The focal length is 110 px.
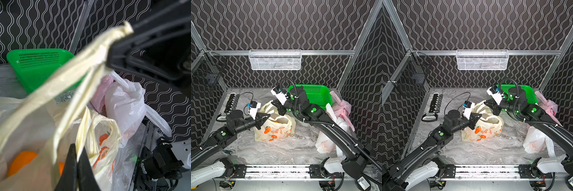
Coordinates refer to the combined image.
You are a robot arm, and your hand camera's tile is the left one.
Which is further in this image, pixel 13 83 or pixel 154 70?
pixel 13 83

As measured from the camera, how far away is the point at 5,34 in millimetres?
421

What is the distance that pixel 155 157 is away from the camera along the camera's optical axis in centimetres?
42.8

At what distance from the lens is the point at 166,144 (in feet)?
1.377

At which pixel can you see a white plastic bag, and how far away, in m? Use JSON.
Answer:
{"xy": [125, 102], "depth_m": 0.456}

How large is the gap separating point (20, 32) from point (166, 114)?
2.925ft

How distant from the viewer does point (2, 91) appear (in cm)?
37.5

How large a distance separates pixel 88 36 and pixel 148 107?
0.601m

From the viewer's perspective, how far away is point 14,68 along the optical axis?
1.158 ft

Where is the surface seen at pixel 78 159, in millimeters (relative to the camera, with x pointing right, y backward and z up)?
(-12, -76, -42)

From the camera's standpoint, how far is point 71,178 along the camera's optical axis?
6.1 centimetres

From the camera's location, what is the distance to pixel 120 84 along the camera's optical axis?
501 millimetres

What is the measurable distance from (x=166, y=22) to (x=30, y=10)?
61.7 centimetres

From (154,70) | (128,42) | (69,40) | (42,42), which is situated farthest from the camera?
(69,40)

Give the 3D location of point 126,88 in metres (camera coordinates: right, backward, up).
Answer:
(0.132, -0.494, 0.029)

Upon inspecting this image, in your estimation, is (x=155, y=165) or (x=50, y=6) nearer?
(x=155, y=165)

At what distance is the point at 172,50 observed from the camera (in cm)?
9.6

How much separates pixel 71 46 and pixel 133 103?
2.179 feet
